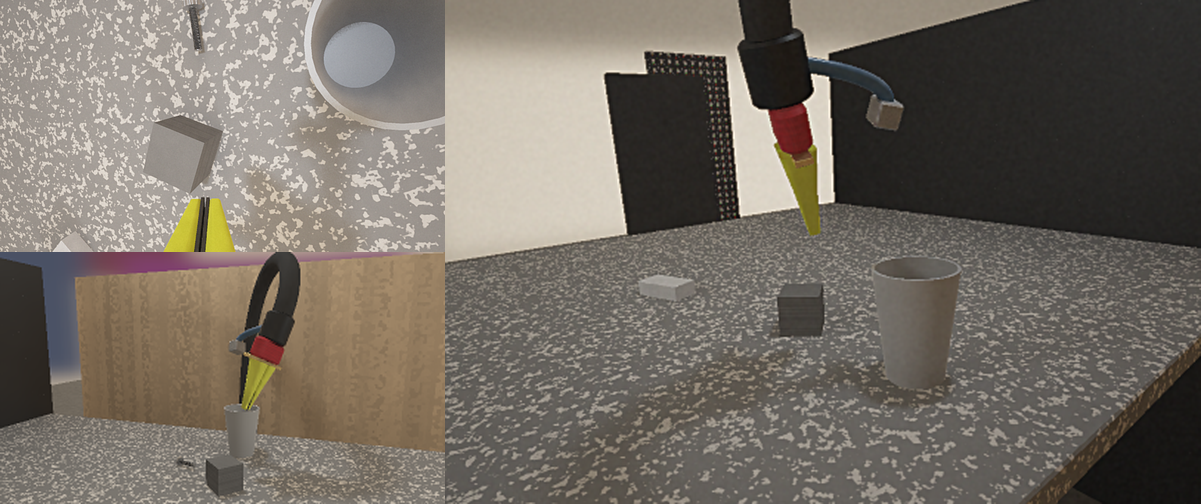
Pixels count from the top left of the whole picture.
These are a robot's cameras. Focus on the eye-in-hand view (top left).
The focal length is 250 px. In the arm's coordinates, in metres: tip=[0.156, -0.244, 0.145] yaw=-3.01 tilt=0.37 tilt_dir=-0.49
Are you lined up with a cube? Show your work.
Cube: at (181, 151)
Going straight down, the gripper lands at: (256, 141)
Offset right in the picture ≈ -0.057 m
Offset up in the picture ≈ -0.001 m
Picture right, in the arm's axes = (cos(yaw), sin(yaw)) = (cos(-3.01), sin(-3.01)) = (-0.991, -0.131)
Picture up, in the arm's axes = (-sin(yaw), cos(yaw)) = (0.131, -0.991)
Move = offset right × picture right + offset up × picture up = -0.057 × (-0.991, -0.131) + (-0.001) × (0.131, -0.991) = (0.056, 0.008) m
Target = tip + move = (0.156, -0.244) + (0.056, 0.008) = (0.212, -0.236) m
Length of the move = √(0.056² + 0.008²) = 0.057 m
Lined up (within 0.02 m)? 0.057 ≥ 0.02, so no
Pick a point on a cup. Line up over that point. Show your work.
Cup: at (379, 60)
Going straight down, the gripper lands at: (256, 141)
Offset right in the picture ≈ 0.101 m
Offset up in the picture ≈ 0.074 m
Picture right, in the arm's axes = (cos(yaw), sin(yaw)) = (cos(-3.01), sin(-3.01)) = (-0.991, -0.131)
Picture up, in the arm's axes = (-sin(yaw), cos(yaw)) = (0.131, -0.991)
Move = offset right × picture right + offset up × picture up = 0.101 × (-0.991, -0.131) + 0.074 × (0.131, -0.991) = (-0.090, -0.087) m
Target = tip + move = (0.156, -0.244) + (-0.090, -0.087) = (0.066, -0.331) m
Length of the move = √((-0.090)² + (-0.087)²) = 0.125 m
Lined up already (within 0.02 m)? 0.125 ≥ 0.02, so no
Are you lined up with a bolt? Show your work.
Bolt: at (194, 20)
Going straight down, the gripper lands at: (256, 141)
Offset right in the picture ≈ -0.056 m
Offset up in the picture ≈ 0.115 m
Picture right, in the arm's axes = (cos(yaw), sin(yaw)) = (cos(-3.01), sin(-3.01)) = (-0.991, -0.131)
Picture up, in the arm's axes = (-sin(yaw), cos(yaw)) = (0.131, -0.991)
Move = offset right × picture right + offset up × picture up = -0.056 × (-0.991, -0.131) + 0.115 × (0.131, -0.991) = (0.071, -0.107) m
Target = tip + move = (0.156, -0.244) + (0.071, -0.107) = (0.227, -0.351) m
Length of the move = √(0.071² + (-0.107)²) = 0.128 m
Lined up (within 0.02 m)? 0.128 ≥ 0.02, so no
